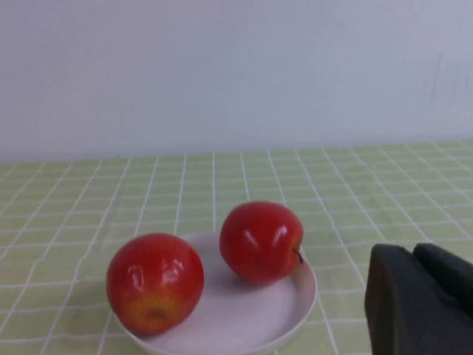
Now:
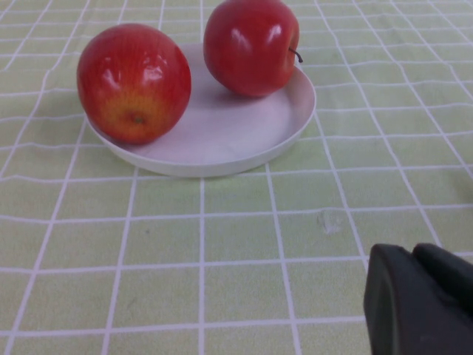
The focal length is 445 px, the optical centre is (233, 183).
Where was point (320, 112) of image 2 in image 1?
[322, 294]
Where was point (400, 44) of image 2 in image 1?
[390, 224]
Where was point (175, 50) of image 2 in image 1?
[189, 252]
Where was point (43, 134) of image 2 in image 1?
[73, 325]
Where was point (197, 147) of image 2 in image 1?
[211, 335]
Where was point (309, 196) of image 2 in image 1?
out of view
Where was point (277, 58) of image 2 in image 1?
[279, 253]
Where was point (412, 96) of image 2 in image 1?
hidden
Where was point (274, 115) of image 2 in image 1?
[280, 299]
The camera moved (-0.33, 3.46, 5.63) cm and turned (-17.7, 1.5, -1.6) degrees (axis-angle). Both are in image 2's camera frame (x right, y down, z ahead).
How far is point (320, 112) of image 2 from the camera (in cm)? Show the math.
Match in image 1: (322, 294)
Lens distortion: small
Without the rotation = (322, 294) rotated by (17.7, -1.5, 1.6) degrees = (306, 156)
Shift in y = 156 − 112 = 44 px
Pixels from centre = 156 − 183 = -27 px
Depth = (focal length × move down − pixels from centre × move ahead) / shift = (445 × 3.46 − (-27) × 5.63) / 44 = (1539.7 − (-152.01)) / 44 = 1691.71 / 44 = 38.4 cm
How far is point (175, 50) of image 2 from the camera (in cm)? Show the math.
Match in image 1: (189, 252)
Lens distortion: small
Without the rotation = (189, 252) rotated by (17.7, -1.5, 1.6) degrees = (177, 112)
Shift in y = 112 − 50 = 62 px
Pixels from centre = 112 − 183 = -71 px
Depth = (focal length × move down − pixels from centre × move ahead) / shift = (445 × 3.46 − (-71) × 5.63) / 62 = (1539.7 − (-399.73)) / 62 = 1939.43 / 62 = 31.3 cm
